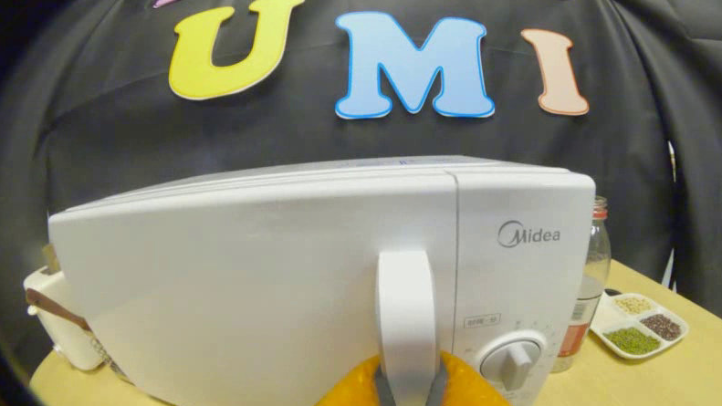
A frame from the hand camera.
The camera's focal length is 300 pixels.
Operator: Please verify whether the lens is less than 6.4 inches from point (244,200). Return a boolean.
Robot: true
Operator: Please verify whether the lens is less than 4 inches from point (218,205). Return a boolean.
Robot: false
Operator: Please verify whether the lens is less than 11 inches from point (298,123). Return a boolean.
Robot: false
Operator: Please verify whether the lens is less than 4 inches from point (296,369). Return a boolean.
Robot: false
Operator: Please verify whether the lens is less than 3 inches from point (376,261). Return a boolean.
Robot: false
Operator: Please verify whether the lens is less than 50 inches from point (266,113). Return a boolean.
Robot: true
